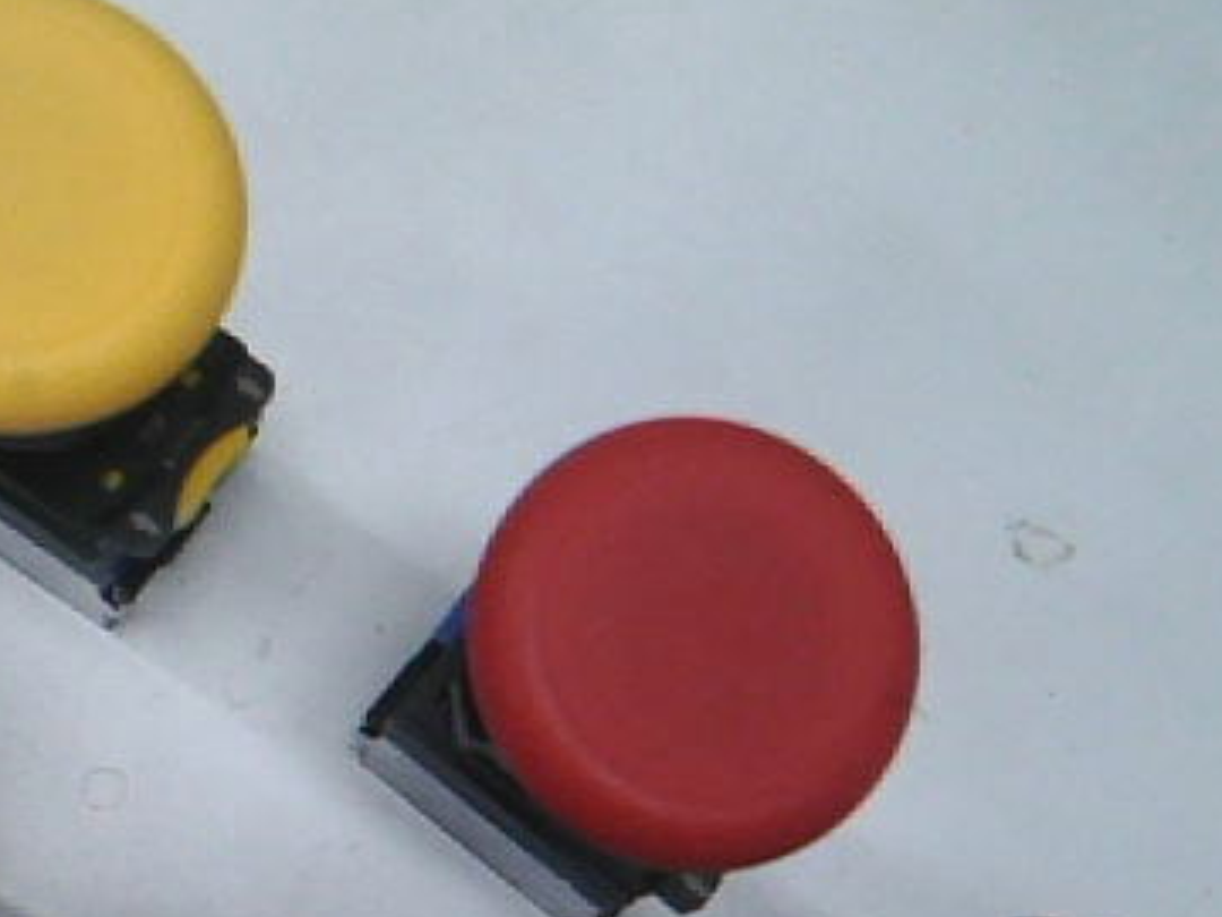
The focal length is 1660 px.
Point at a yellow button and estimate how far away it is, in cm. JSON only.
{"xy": [1, 171], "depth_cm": 13.4}
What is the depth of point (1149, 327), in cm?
23.4
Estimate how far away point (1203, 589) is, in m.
0.23
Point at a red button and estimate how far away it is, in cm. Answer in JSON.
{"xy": [690, 619], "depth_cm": 13.7}
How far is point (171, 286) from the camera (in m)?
0.14
